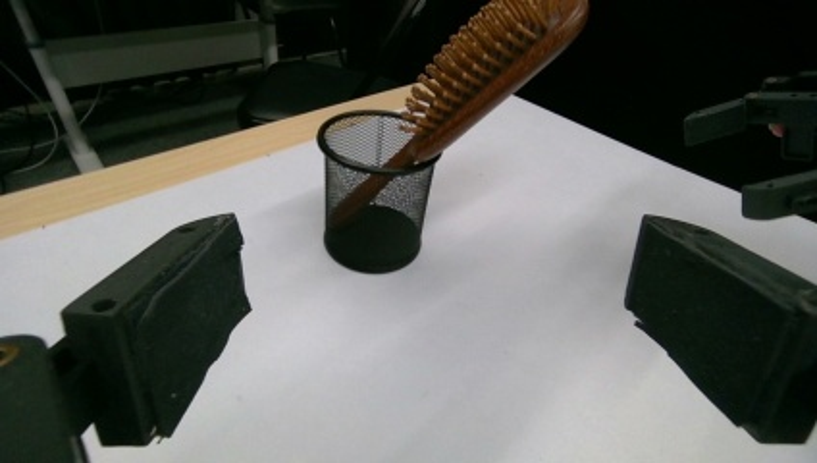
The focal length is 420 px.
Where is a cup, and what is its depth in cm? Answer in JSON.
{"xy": [378, 190], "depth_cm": 28.2}
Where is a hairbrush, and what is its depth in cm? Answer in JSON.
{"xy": [517, 33], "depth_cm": 21.7}
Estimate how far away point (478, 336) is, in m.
0.301
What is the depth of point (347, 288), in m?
0.321
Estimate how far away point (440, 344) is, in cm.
29.2
